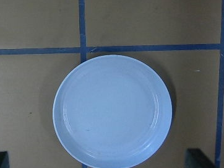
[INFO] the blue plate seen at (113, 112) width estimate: 20.2 cm.
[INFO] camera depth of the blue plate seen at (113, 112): 50.4 cm.
